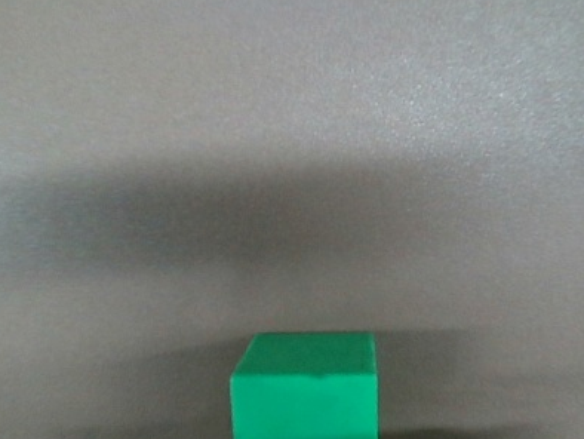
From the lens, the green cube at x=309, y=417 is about 13.5 centimeters away.
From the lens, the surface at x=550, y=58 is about 15.3 centimeters away.
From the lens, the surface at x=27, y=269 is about 17.6 centimeters away.
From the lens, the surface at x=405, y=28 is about 15.7 centimeters away.
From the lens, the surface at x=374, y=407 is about 13.3 centimeters away.
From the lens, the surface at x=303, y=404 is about 13.5 centimeters away.
